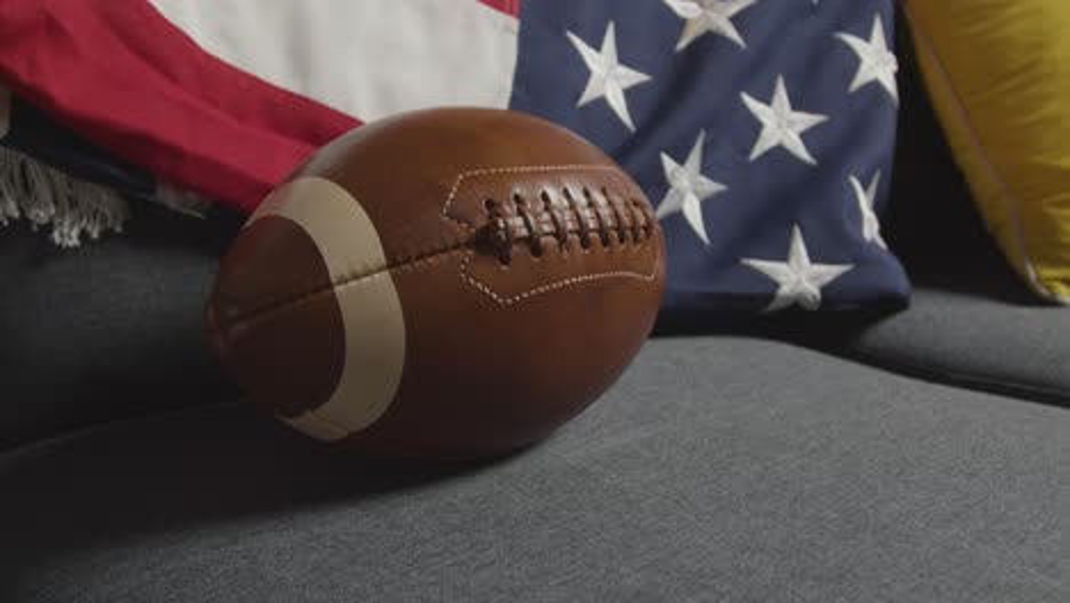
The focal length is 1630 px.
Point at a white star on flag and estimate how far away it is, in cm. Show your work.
Location: (689, 188)
Endpoints: (700, 133), (705, 243)
Apparent size = sqrt((705 - 700)^2 + (243 - 133)^2) = 110 px
Actual size ≈ 7.6 cm
Distance from the camera = focal length * actual size / apparent size = 1630 * 7.6 / 110 = 112.6 cm
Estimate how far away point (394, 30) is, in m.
1.001
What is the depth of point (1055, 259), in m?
1.203
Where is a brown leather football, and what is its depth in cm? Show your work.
Location: (442, 284)
Endpoints: (213, 334), (661, 238)
Apparent size = sqrt((661 - 213)^2 + (334 - 238)^2) = 458 px
Actual size ≈ 22.0 cm
Distance from the camera = focal length * actual size / apparent size = 1630 * 22.0 / 458 = 78.3 cm
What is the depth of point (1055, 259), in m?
1.203
